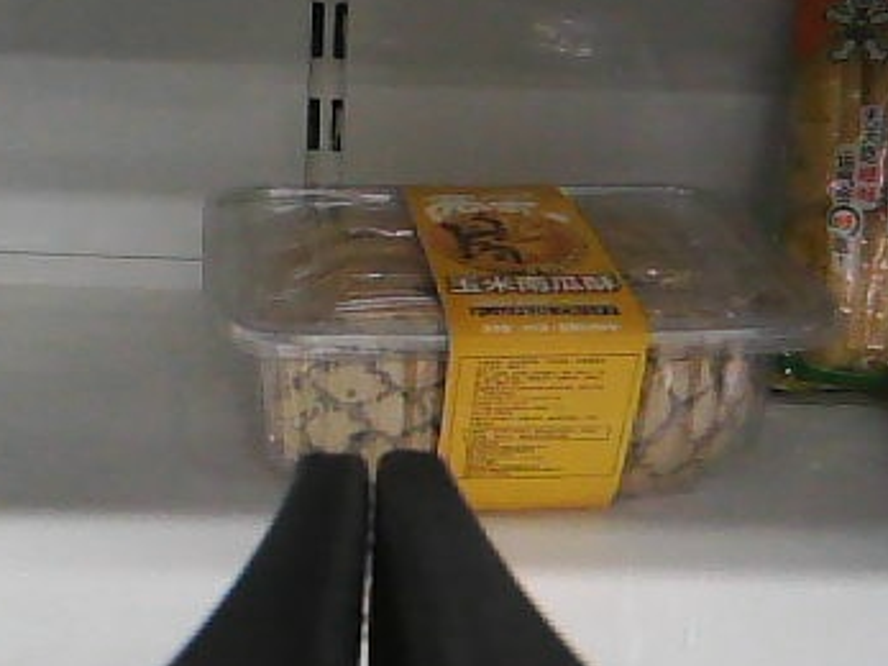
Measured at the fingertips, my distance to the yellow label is thirty-four centimetres.
